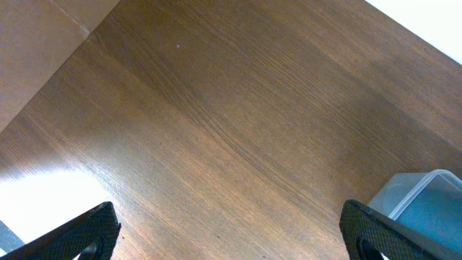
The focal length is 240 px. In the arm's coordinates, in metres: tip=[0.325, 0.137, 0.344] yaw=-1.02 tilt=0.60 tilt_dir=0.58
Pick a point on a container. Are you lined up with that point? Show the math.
Container: at (401, 202)
Spot straight below the gripper: (235, 175)
Gap right in the picture: about 0.225 m
Gap up in the picture: about -0.030 m
Picture right, in the arm's axes = (cos(yaw), sin(yaw)) = (cos(-1.02), sin(-1.02)) = (0.523, -0.852)
Picture up, in the arm's axes = (-sin(yaw), cos(yaw)) = (0.852, 0.523)
Move = gap right * picture right + gap up * picture up = 0.225 * (0.523, -0.852) + (-0.030) * (0.852, 0.523) = (0.092, -0.207) m
Goal = tip + move = (0.325, 0.137) + (0.092, -0.207) = (0.417, -0.070) m
Length of the move = sqrt(0.092^2 + (-0.207)^2) = 0.227 m
Lined up (within 0.02 m)? 0.227 >= 0.02, so no
